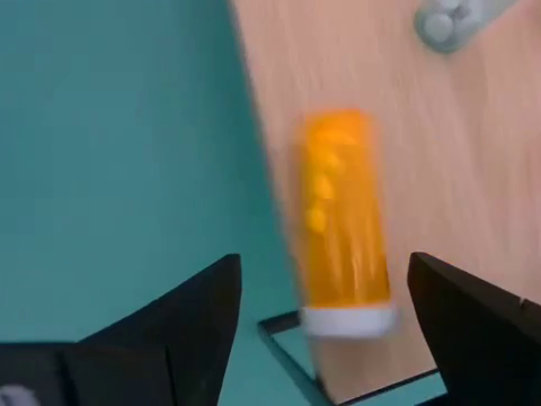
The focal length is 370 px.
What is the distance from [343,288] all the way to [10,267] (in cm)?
22.2

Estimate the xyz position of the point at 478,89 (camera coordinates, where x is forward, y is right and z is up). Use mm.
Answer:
(138, 82, 45)

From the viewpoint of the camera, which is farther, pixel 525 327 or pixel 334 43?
pixel 334 43

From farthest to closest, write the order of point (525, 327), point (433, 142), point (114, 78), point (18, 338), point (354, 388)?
point (114, 78), point (18, 338), point (433, 142), point (354, 388), point (525, 327)

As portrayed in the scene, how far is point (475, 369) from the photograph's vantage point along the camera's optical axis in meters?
0.07

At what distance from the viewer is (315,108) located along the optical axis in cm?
12.5

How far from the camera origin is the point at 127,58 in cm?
26.1

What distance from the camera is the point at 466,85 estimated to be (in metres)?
0.14

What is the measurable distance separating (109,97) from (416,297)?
0.786 feet

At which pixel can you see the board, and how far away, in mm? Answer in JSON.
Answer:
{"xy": [490, 203], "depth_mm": 131}

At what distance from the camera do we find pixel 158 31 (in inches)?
10.54

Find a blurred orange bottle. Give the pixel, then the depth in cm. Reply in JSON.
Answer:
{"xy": [344, 220], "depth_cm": 10.6}

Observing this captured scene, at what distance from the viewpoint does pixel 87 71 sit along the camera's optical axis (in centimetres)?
25.5

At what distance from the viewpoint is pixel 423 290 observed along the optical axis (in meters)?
0.09

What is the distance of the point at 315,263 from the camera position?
11.0 centimetres

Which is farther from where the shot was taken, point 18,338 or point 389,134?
point 18,338

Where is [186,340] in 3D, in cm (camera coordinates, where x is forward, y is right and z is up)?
(6.6, -1.5, -2.5)

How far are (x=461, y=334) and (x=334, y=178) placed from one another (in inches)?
2.07

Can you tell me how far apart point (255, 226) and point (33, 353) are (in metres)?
0.23
